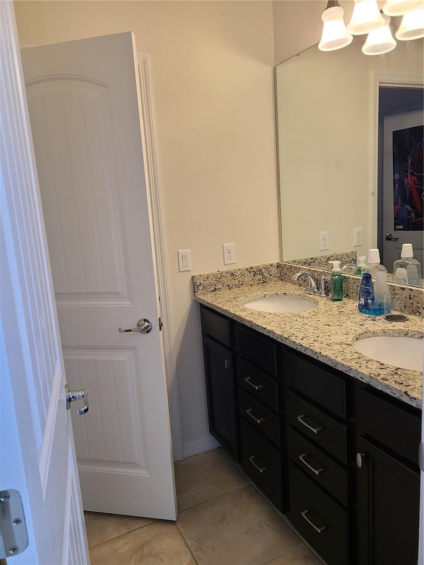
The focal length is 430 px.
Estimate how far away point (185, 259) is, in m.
2.281
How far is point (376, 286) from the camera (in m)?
1.770
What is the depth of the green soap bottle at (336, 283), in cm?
201.8
